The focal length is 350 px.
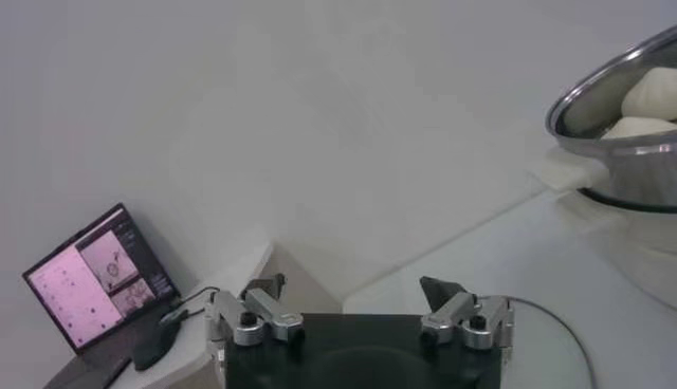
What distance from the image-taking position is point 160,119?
27.92 inches

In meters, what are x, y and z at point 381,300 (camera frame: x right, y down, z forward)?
(0.083, 0.211, 0.702)

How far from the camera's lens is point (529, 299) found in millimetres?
490

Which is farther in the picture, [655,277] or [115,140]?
[115,140]

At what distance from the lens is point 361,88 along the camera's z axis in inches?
25.88

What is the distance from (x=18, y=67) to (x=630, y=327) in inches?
43.27

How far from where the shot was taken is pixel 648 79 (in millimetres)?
389

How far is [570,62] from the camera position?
2.006 ft

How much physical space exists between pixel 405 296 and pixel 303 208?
0.274m

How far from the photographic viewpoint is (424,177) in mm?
701

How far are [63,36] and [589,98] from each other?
0.903 m

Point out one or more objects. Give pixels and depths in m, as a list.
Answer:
- laptop screen [96,275]: 0.803 m

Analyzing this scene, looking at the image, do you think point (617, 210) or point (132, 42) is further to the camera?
point (132, 42)

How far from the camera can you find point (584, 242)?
1.696ft

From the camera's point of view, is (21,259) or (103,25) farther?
(21,259)

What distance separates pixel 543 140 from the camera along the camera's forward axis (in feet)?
2.172

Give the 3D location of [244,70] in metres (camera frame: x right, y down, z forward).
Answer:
(-0.182, -0.240, 0.665)

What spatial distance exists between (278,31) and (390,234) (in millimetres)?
457
